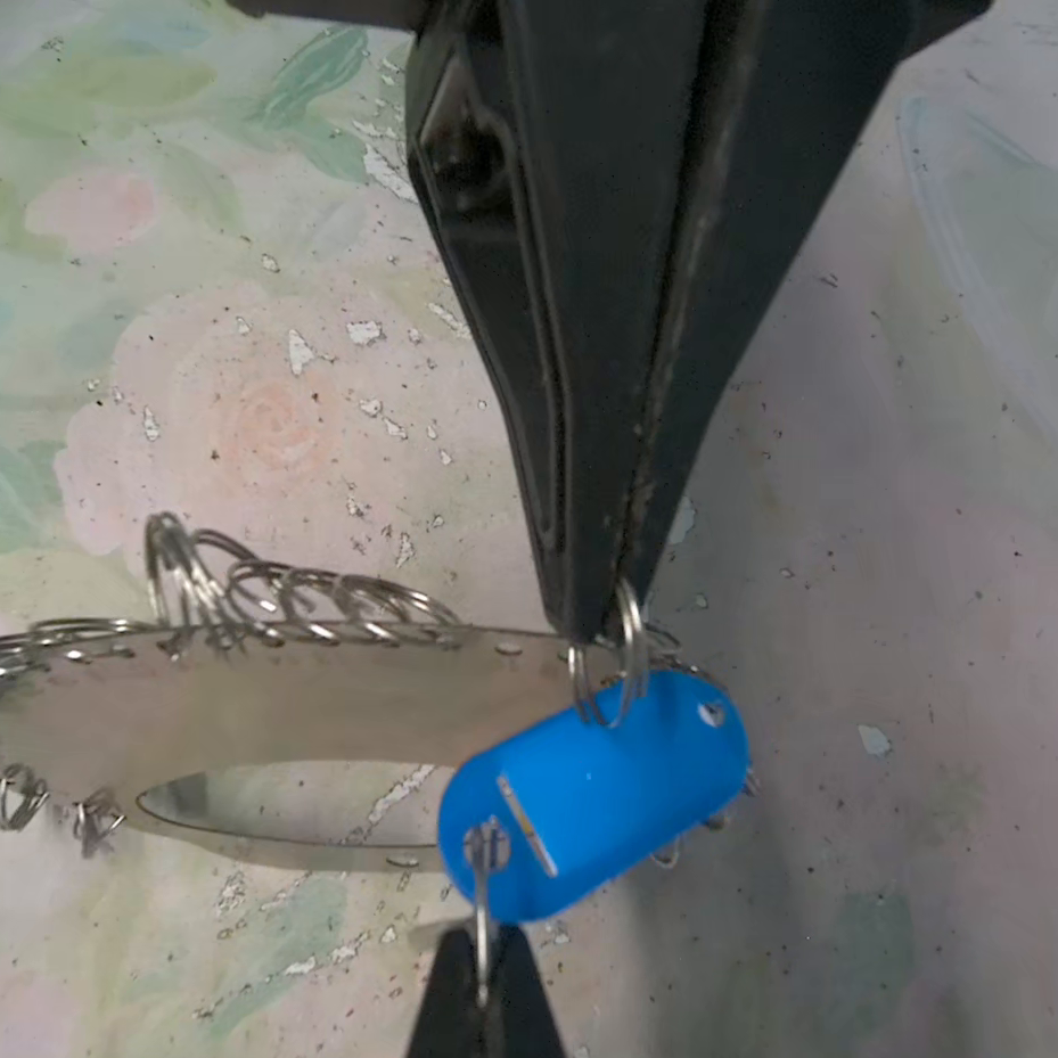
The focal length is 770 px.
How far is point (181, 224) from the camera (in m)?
0.277
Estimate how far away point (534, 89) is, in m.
0.071
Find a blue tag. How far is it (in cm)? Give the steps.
Position in the image: (572, 793)
Edges: (447, 870), (739, 719)
Span in the image = √((739 - 447)² + (870 - 719)²) = 329 px
Real span ≈ 4.7 cm
Distance from the camera = focal length × real span / span in the image = 770 × 4.7 / 329 = 11.0 cm
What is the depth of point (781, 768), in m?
0.257
